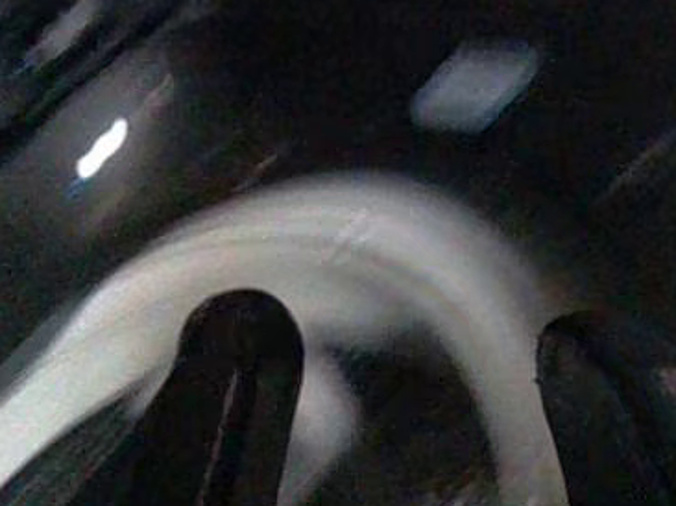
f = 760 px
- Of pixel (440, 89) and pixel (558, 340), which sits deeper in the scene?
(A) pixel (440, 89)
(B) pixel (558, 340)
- (A) pixel (440, 89)
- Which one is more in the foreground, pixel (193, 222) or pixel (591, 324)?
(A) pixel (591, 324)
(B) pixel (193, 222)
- (A) pixel (591, 324)
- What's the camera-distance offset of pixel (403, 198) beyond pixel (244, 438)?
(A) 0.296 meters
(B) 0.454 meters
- (A) 0.296 meters
